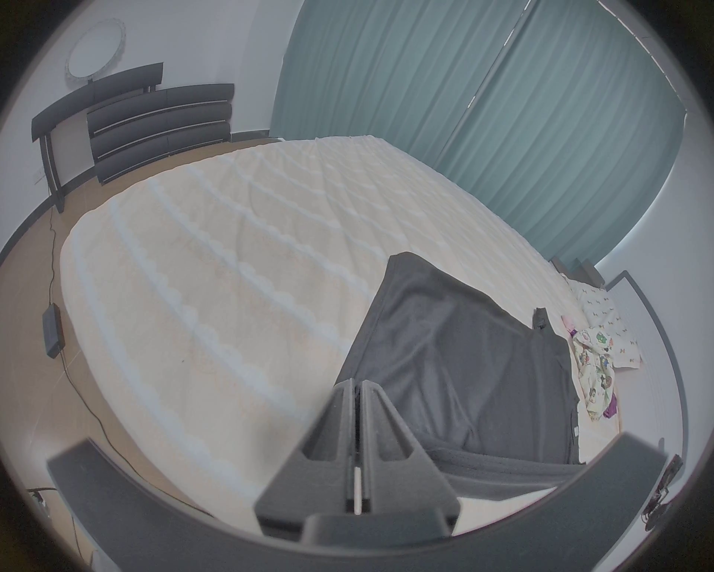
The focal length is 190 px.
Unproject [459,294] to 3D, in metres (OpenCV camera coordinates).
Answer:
(0.169, 0.013, 0.292)

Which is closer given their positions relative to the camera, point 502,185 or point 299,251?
point 299,251

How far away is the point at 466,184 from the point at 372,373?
1593 millimetres

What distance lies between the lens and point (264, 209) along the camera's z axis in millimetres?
275

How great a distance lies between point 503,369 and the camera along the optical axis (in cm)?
23.9

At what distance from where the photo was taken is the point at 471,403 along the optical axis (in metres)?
0.189

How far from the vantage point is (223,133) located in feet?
4.082

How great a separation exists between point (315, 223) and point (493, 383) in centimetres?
35.5

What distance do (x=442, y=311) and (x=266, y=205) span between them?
315mm

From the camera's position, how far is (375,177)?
0.521m

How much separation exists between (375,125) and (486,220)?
120.5 cm

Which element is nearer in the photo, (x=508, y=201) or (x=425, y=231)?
(x=425, y=231)

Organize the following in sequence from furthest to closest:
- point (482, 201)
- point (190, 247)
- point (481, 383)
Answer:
point (482, 201), point (481, 383), point (190, 247)

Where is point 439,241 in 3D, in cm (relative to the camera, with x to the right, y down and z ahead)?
(17.9, -9.6, 39.1)

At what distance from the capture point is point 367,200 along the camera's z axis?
402mm

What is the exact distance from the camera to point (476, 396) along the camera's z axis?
0.197 metres

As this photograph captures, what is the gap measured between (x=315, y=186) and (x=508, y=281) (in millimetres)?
540

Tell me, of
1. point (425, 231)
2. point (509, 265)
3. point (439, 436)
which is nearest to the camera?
point (439, 436)

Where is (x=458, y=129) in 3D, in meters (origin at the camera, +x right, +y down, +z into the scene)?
(0.718, -1.097, 1.017)

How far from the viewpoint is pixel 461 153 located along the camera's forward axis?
44.19 inches

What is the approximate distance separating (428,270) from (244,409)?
0.280m

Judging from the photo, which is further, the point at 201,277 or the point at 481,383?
the point at 481,383

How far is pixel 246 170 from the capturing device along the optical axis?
0.316 m
